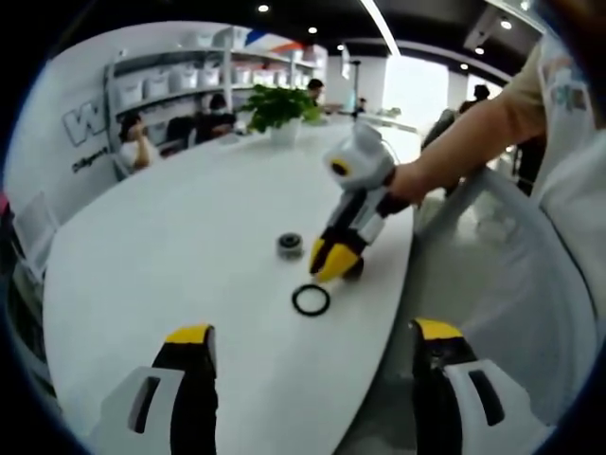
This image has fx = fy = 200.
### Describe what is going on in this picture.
In a bright indoor room with people in the background, someone holds a white, black and yellow gripper over a white table with a few small items on it, seen through a wide-angle lens.

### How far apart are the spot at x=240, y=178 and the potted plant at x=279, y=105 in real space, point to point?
16.4 inches.

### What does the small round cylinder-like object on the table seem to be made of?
It seems to be made of metal.

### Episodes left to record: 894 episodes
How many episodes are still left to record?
There are 894 episodes left to record.

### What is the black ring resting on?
The black ring is resting on the white table.

